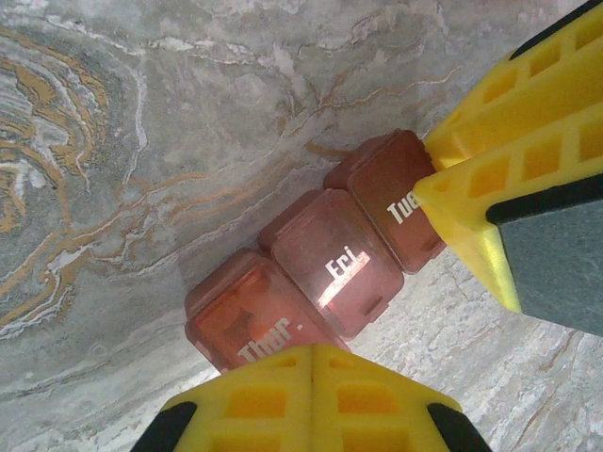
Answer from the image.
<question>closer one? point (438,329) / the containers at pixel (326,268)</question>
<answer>the containers at pixel (326,268)</answer>
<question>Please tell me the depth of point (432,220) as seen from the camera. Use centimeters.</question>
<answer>10.3 centimeters</answer>
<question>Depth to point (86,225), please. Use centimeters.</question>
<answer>9.9 centimeters</answer>
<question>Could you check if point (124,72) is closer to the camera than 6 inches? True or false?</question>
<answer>true</answer>
